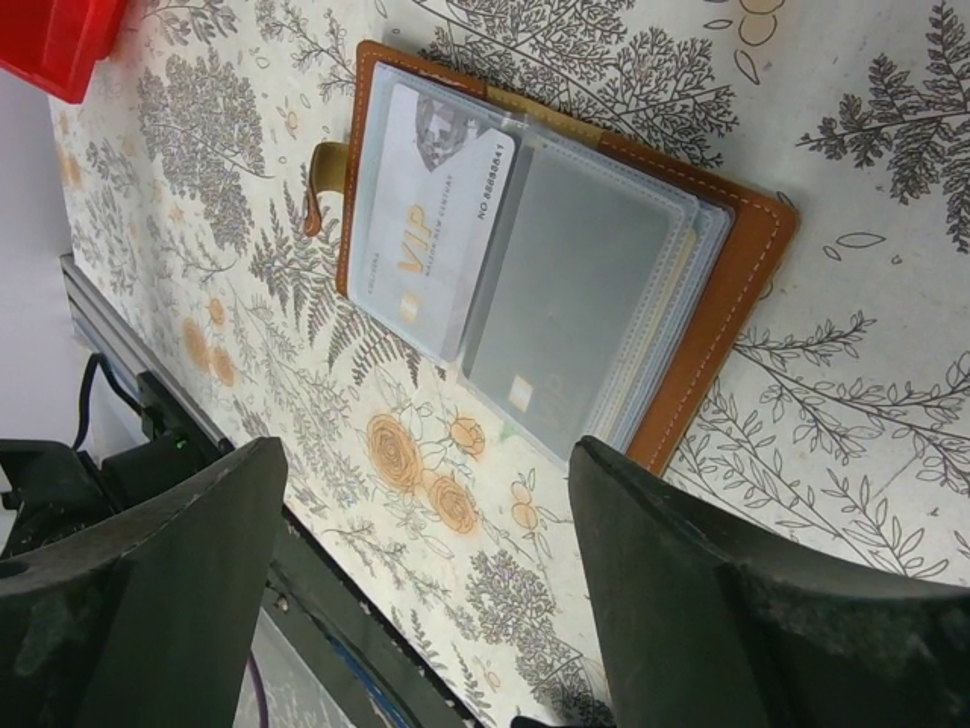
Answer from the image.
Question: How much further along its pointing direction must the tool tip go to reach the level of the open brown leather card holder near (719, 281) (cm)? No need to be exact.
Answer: Along the tool axis, the open brown leather card holder near (719, 281) sits beyond the tool tip by 4cm.

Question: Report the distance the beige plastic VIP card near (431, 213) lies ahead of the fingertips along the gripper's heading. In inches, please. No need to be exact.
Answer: The beige plastic VIP card near (431, 213) lies ahead of the gripper tips, along the gripper axis, by 4in.

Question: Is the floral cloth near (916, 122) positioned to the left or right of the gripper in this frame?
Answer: In the photo, the floral cloth near (916, 122) is found to the right of the gripper.

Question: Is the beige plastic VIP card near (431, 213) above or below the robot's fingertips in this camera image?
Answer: The beige plastic VIP card near (431, 213) appears above the robot's fingertips in the camera image.

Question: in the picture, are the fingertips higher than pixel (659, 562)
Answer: Yes.

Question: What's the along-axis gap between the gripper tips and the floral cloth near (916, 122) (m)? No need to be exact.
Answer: The fingertips would draw even with the floral cloth near (916, 122) after a forward move of 0.04m.

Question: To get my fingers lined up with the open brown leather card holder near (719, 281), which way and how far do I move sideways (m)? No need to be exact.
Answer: In the left-right direction, the open brown leather card holder near (719, 281) is displaced from the claw by 0.07m to the right.

